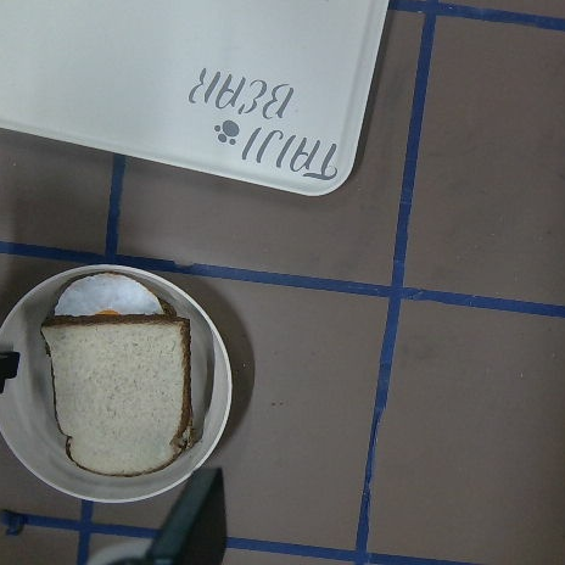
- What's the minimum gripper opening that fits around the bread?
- ~10.9 centimetres
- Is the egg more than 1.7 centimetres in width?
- yes
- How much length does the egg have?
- ~7.4 centimetres
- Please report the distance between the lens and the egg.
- ~46.5 centimetres
